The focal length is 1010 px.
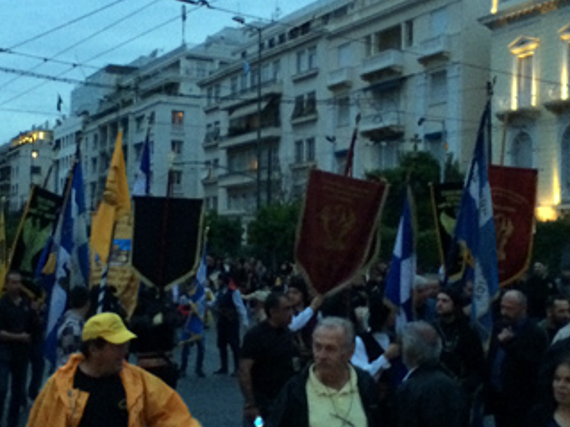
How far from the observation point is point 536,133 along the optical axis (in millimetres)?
42335

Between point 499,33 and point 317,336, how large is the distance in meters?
41.4

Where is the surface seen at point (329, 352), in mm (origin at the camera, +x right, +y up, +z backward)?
(196, -612, -4424)

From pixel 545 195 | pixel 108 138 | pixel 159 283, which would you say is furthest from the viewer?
pixel 108 138

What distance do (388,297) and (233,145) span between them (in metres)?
57.2

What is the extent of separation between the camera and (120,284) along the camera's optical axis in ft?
44.3

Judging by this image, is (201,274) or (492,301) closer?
(492,301)

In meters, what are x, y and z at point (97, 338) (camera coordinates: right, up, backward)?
(-0.82, -0.55, -4.42)

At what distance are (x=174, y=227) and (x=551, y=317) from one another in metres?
3.87

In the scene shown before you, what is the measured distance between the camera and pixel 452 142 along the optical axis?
4628 centimetres

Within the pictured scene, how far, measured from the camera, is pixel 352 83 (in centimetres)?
5305

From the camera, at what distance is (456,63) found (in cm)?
4607

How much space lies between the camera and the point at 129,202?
38.4ft

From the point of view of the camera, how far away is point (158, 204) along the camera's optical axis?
1024 cm

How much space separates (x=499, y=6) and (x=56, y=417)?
4190cm

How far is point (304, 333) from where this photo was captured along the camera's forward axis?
826cm

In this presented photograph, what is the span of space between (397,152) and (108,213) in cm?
4015

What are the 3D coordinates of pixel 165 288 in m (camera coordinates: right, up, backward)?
(-1.22, -0.77, -10.32)

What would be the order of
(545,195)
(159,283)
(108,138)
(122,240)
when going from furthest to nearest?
1. (108,138)
2. (545,195)
3. (122,240)
4. (159,283)

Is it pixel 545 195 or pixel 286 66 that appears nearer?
pixel 545 195

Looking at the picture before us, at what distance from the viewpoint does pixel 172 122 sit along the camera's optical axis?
241ft

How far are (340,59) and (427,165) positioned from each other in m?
15.4
